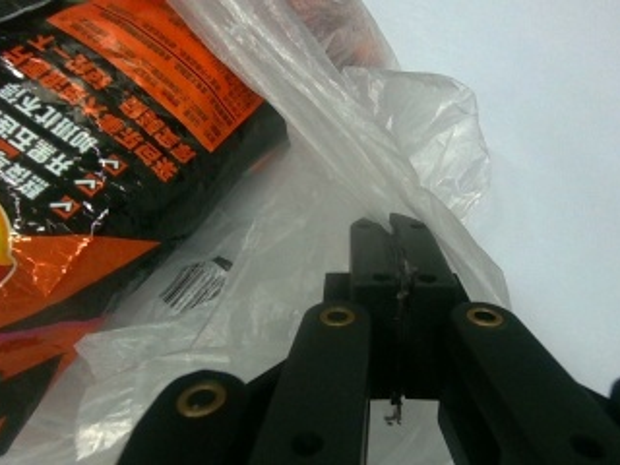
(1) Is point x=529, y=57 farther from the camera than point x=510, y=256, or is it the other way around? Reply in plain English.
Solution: I think point x=529, y=57.
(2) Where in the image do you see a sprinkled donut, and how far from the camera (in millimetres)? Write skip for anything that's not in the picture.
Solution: skip
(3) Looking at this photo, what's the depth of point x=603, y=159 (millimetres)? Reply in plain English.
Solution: Somewhere near 211 mm.
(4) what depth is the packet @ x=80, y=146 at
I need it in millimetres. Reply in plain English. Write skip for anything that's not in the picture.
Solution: I'd estimate 143 mm.
